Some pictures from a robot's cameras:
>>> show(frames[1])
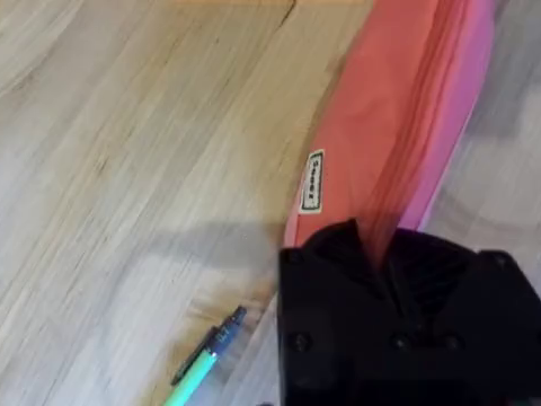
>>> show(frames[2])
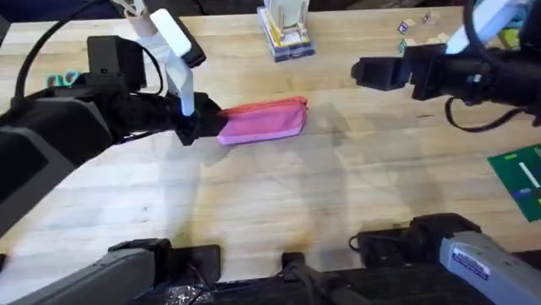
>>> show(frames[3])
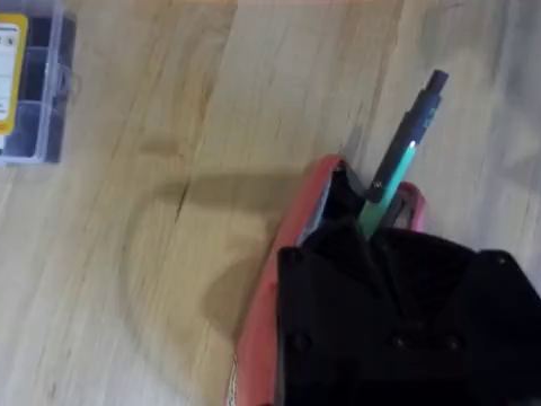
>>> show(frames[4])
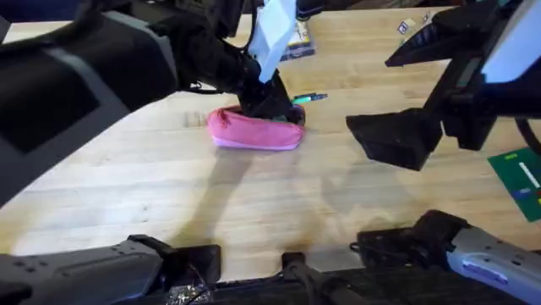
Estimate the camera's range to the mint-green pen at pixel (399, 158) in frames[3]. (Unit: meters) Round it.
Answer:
0.19
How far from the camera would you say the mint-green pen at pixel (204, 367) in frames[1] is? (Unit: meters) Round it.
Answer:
0.25
